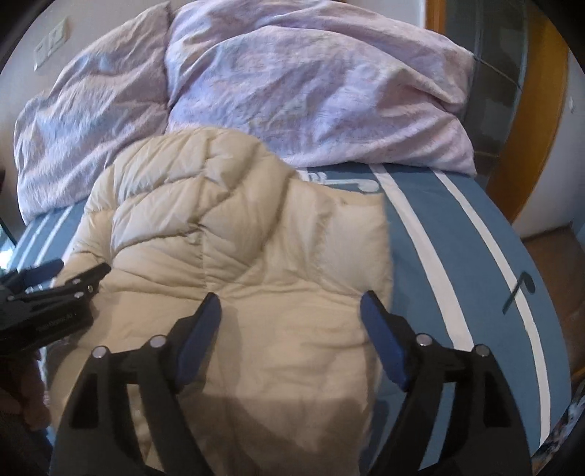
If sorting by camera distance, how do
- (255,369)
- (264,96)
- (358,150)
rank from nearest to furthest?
1. (255,369)
2. (264,96)
3. (358,150)

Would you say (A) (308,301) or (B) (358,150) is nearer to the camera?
(A) (308,301)

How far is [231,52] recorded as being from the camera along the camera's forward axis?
0.730ft

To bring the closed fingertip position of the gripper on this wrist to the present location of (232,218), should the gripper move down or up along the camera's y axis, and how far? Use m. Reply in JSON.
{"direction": "up", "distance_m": 0.049}

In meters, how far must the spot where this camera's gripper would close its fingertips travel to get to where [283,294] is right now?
0.009

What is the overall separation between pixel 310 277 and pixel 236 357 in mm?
67

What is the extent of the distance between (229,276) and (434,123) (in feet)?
1.232

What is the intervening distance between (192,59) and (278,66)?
0.134m

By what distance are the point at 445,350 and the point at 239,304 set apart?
0.366 feet

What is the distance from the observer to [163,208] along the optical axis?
133mm

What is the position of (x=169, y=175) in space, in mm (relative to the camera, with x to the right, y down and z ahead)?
(-87, -45, 141)

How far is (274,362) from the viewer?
10.0 cm

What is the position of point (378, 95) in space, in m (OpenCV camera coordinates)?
(0.117, -0.191, 0.239)

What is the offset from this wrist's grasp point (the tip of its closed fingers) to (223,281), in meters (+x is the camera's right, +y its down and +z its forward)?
(-0.044, -0.009, 0.009)

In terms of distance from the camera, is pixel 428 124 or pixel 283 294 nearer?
pixel 283 294

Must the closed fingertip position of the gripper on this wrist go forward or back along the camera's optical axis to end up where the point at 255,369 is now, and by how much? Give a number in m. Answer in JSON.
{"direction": "back", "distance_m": 0.032}

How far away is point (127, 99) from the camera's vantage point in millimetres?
258

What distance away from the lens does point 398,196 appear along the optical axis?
290mm

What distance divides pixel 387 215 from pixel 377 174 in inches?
3.68

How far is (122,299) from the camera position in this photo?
113 mm

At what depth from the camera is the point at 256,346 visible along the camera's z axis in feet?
0.350

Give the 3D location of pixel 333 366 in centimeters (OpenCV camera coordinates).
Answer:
(2.1, 6.5, 10.0)

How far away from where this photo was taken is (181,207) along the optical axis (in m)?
0.130

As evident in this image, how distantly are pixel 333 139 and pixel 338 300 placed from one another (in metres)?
0.253

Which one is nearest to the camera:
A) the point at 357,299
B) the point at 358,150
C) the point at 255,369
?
the point at 255,369

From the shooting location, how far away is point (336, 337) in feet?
0.355

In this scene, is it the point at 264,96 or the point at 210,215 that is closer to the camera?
the point at 210,215
